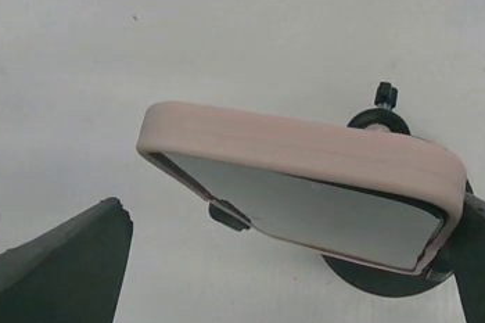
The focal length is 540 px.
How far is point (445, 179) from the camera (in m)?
0.122
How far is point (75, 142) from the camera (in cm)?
44.3
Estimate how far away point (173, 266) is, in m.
0.394
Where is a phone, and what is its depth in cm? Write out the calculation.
Position in the image: (374, 200)
Endpoints: (138, 138), (460, 219)
Size in the image = sqrt((460 - 138)^2 + (219 - 138)^2) = 332 px
Real size ≈ 8.1 cm
Distance from the camera = focal length * real size / size in the image = 540 * 8.1 / 332 = 13.2 cm
